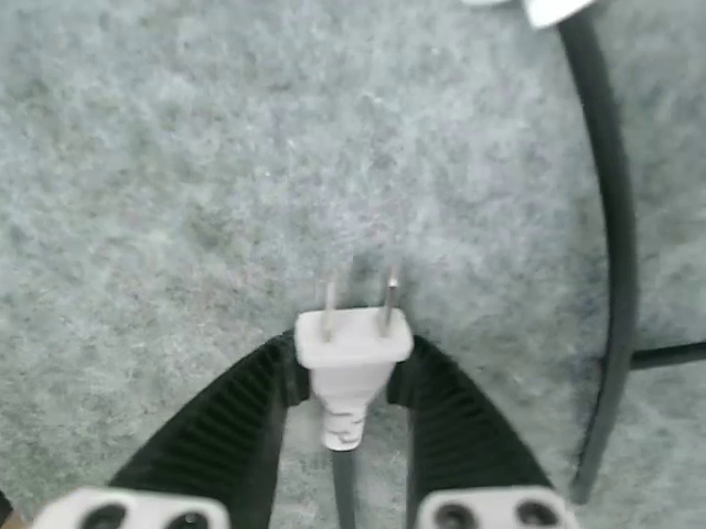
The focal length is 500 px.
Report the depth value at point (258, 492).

approx. 0.087m

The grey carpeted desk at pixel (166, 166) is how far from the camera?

approx. 0.102m

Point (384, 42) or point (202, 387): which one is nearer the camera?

point (384, 42)

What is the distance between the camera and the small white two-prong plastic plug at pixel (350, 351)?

approx. 0.105m

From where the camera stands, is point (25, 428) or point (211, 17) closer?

point (211, 17)

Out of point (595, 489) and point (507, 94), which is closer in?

point (507, 94)

